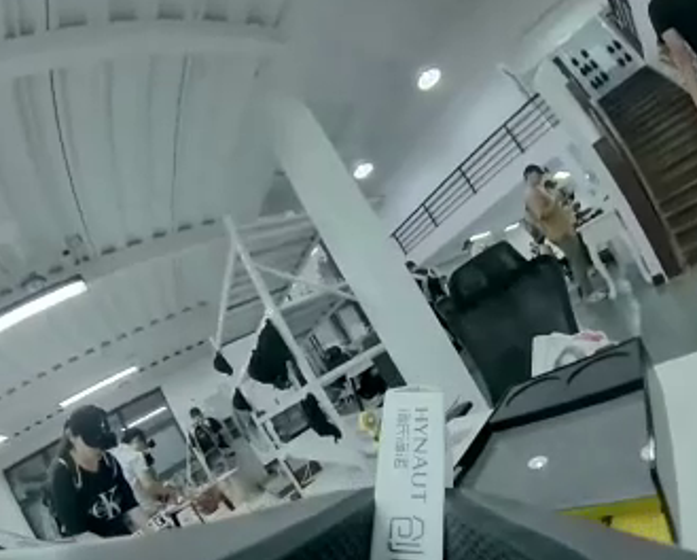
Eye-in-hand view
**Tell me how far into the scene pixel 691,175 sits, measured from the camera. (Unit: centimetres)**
202.5

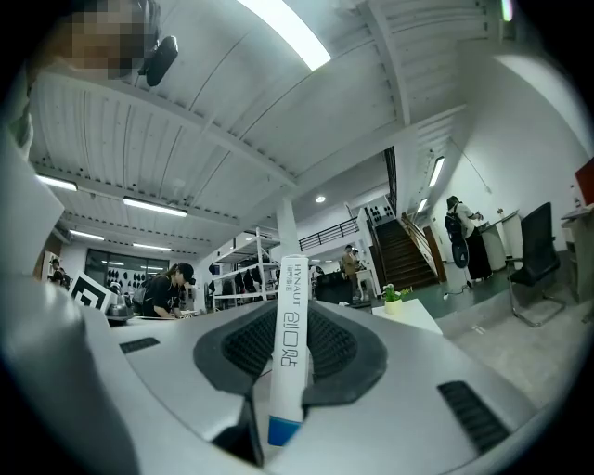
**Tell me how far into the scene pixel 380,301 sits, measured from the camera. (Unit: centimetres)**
261.0

